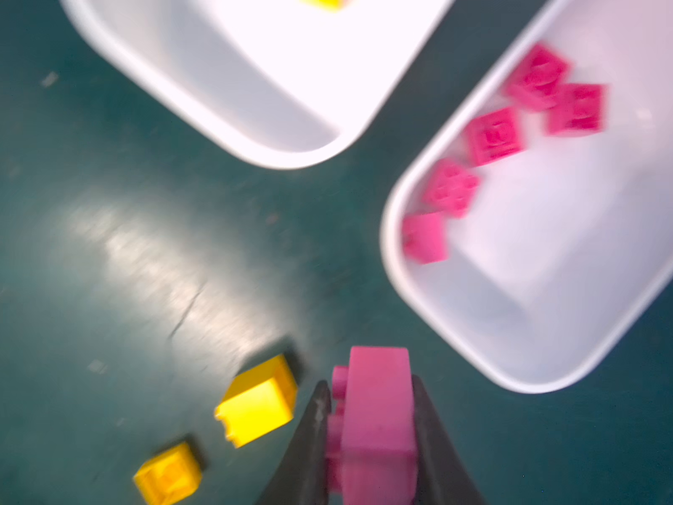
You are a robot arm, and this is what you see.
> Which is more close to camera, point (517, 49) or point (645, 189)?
Point (517, 49).
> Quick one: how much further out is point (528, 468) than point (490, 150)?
65 mm.
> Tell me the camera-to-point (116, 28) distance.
146 mm.
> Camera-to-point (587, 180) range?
213 mm.
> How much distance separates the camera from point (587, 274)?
196 mm.
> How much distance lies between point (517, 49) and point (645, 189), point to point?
160 mm.
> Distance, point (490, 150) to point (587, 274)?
114 mm.
